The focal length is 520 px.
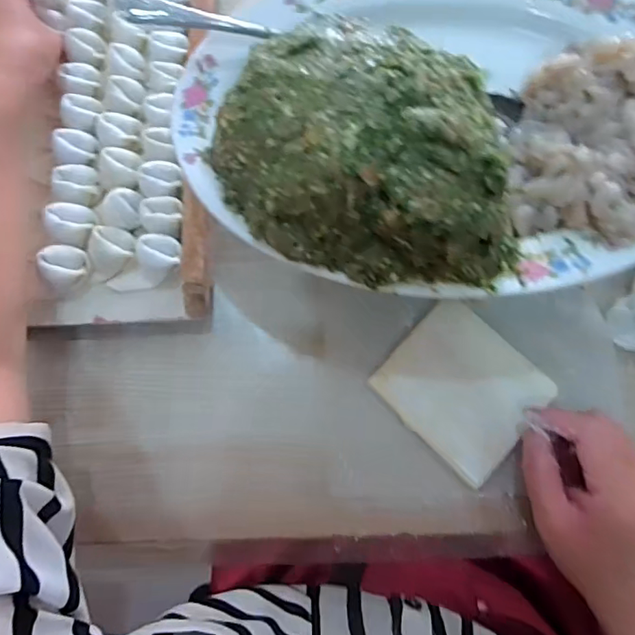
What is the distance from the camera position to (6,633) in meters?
0.210

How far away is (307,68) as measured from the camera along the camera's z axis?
0.274 metres

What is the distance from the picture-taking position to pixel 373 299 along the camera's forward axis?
0.387m

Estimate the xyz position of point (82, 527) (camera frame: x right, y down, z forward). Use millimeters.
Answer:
(-157, 138, 355)

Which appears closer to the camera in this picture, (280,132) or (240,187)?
(280,132)

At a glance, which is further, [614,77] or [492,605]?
[492,605]

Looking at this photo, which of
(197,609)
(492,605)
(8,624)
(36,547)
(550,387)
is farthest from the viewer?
(492,605)

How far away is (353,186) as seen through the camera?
26.3cm

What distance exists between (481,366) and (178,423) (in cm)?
22.3

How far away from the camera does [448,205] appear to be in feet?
0.845

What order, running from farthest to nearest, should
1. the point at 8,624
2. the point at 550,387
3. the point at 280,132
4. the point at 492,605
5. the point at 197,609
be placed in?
the point at 492,605 → the point at 550,387 → the point at 197,609 → the point at 280,132 → the point at 8,624

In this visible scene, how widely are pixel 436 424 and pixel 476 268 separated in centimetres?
12.9

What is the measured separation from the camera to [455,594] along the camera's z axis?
1.564ft

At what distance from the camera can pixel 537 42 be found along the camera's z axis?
0.360 meters

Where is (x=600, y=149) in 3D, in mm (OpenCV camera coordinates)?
(166, -100, 310)

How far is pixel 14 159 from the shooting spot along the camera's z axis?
1.113ft

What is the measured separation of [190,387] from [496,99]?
0.301m

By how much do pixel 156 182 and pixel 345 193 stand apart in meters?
0.175

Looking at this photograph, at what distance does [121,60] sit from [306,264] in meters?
0.258

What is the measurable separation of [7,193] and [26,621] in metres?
0.249

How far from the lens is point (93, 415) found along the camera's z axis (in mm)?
383

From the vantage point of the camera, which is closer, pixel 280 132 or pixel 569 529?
pixel 280 132

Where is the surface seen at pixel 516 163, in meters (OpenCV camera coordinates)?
(0.127, -0.100, 0.336)
